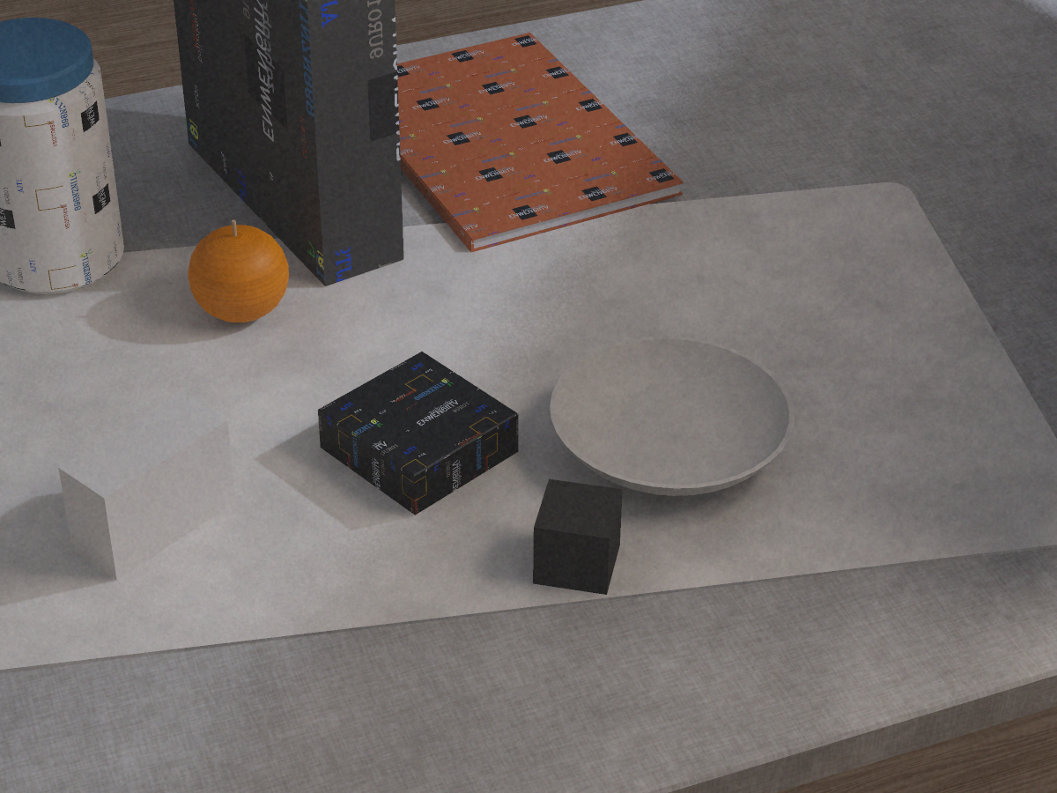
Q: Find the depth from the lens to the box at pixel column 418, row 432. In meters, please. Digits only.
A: 1.16
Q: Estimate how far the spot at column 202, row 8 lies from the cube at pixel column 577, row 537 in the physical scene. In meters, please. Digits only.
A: 0.47
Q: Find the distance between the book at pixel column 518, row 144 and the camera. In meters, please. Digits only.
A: 1.43
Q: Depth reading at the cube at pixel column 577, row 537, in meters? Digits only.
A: 1.08
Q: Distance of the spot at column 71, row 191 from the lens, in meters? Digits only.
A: 1.26
